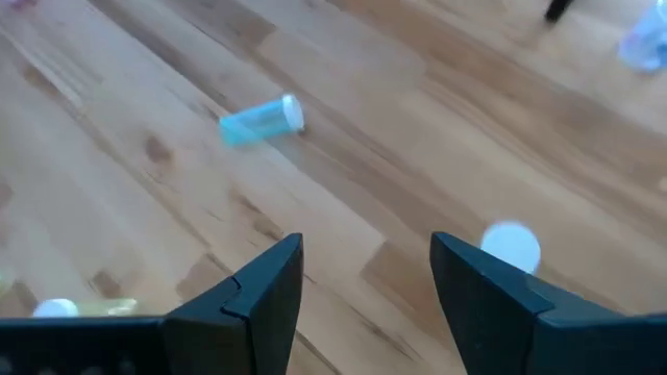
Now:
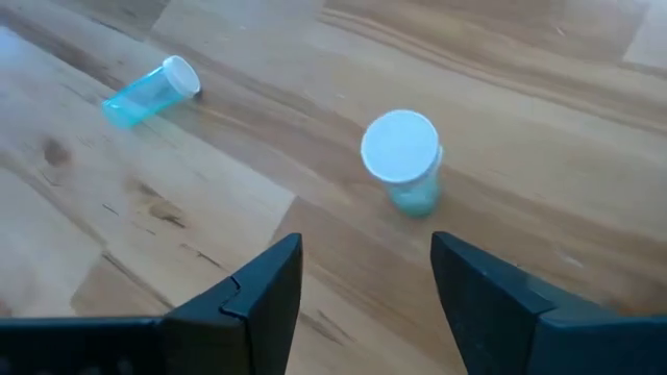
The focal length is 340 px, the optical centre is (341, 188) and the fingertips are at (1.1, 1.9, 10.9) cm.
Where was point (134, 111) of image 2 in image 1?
[244, 134]
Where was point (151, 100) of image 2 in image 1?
[263, 128]
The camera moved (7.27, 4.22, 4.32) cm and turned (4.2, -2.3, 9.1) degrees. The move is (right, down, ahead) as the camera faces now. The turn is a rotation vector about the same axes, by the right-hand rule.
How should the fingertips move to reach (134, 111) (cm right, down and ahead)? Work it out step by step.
Same point in image 1: (244, 134)
Lens distortion: small
Without the rotation = (244, 134) rotated by (-4.2, 2.3, -9.1) degrees = (254, 174)
Shift in x = 254 - 134 = 120 px
Pixels from centre = 254 - 341 = -87 px
Depth = (focal length * move right - pixels from centre * move ahead) / shift = (340 * 7.27 - (-87) * 4.32) / 120 = (2471.8 - (-375.84)) / 120 = 2847.64 / 120 = 23.7 cm
Right of the camera = (x - centre x) * depth / focal length = (134 - 341) * 23.7 / 340 = -14.4 cm
Down from the camera = (y - centre y) * depth / focal length = (111 - 188) * 23.7 / 340 = -5.4 cm
From the fingertips = (right, down, depth) - fingertips = (-14.4, -5.4, 23.7) - (1.1, 1.9, 10.9) = (-15.5, -7.3, 12.8) cm
Between the fingers? no
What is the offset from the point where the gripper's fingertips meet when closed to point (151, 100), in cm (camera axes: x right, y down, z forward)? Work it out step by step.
Same point in image 1: (263, 128)
Lens distortion: small
Without the rotation = (263, 128) rotated by (-4.2, 2.3, -9.1) degrees = (271, 165)
Shift in x = 271 - 151 = 120 px
Pixels from centre = 271 - 341 = -70 px
Depth = (focal length * move right - pixels from centre * move ahead) / shift = (340 * 7.27 - (-70) * 4.32) / 120 = (2471.8 - (-302.4)) / 120 = 2774.2 / 120 = 23.1 cm
Right of the camera ~ -13.0 cm
Down from the camera ~ -6.1 cm
From the fingertips = (right, down, depth) - fingertips = (-13.0, -6.1, 23.1) - (1.1, 1.9, 10.9) = (-14.1, -8.0, 12.2) cm
Between the fingers? no
